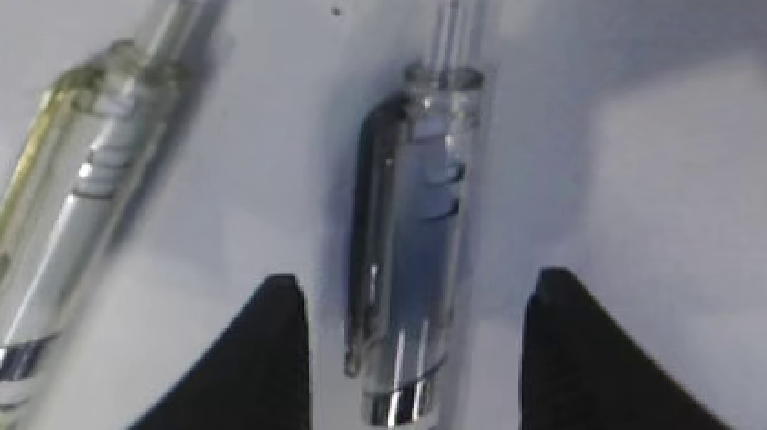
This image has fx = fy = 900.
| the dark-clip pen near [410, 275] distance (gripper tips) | 0.3cm |
